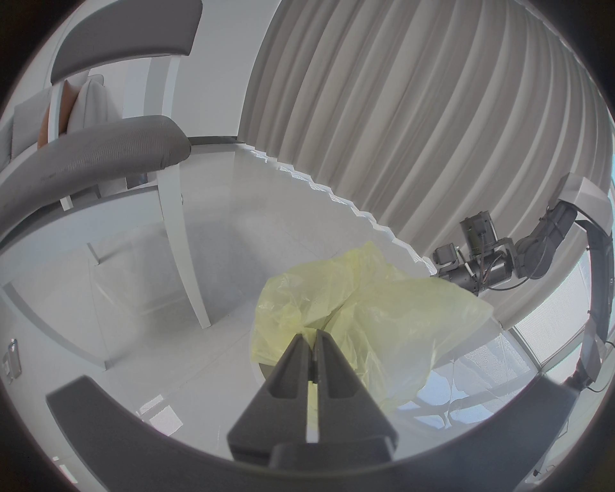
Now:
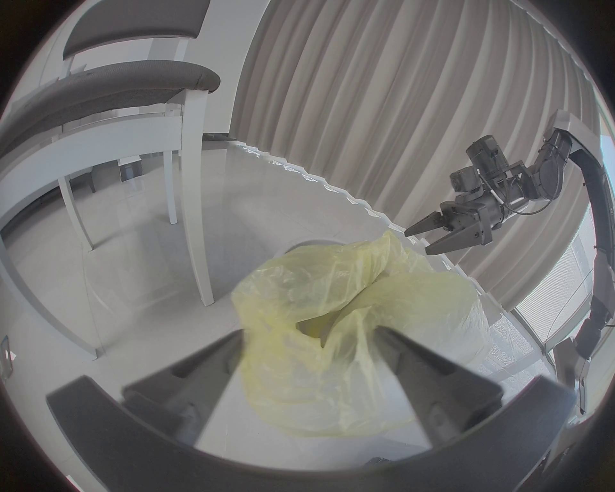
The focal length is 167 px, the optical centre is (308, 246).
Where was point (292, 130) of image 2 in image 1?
[300, 137]
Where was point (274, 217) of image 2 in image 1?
[274, 234]
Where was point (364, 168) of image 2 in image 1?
[371, 181]
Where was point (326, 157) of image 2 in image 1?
[333, 166]
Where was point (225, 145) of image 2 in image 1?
[234, 148]
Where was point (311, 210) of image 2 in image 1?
[314, 226]
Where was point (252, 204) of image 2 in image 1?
[254, 218]
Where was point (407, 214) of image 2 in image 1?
[412, 230]
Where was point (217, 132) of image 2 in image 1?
[226, 135]
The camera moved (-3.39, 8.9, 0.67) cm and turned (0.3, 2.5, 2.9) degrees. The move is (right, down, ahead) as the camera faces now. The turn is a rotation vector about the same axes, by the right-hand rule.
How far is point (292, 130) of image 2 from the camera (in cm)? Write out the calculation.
Same point in image 1: (300, 137)
Lens distortion: too large to triangulate
Estimated depth ≈ 134.0 cm
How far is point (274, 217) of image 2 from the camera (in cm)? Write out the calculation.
Same point in image 1: (274, 234)
Lens distortion: small
With the camera's turn undone = (274, 234) rotated by (-0.3, -2.5, -2.9) degrees = (266, 237)
Shift in y = 237 − 217 = 20 px
Pixels from centre = 237 − 246 = -9 px
Depth = (focal length × move down − pixels from centre × move ahead) ÷ shift = (167 × 8.9 − (-9) × 0.67) ÷ 20 = (1486.3 − (-6.03)) ÷ 20 = 1492.33 ÷ 20 = 74.6 cm
